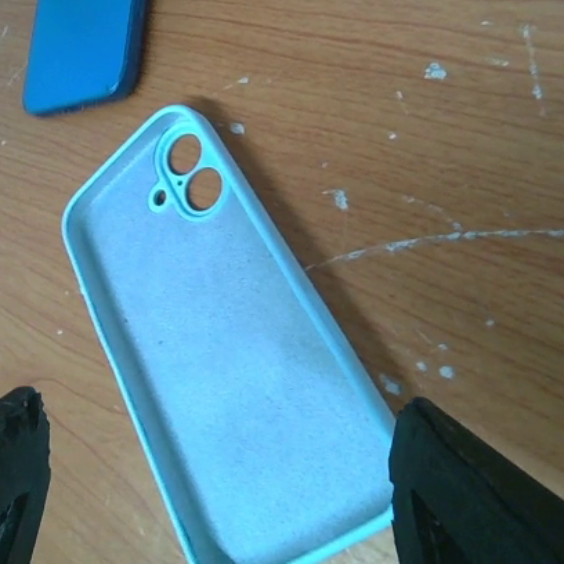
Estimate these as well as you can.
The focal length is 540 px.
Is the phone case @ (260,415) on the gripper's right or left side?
Right, I think.
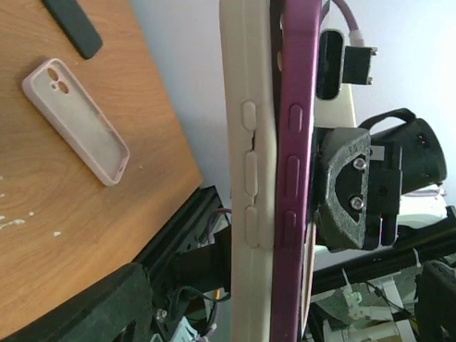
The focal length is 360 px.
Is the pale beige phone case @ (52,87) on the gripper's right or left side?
Left, I think.
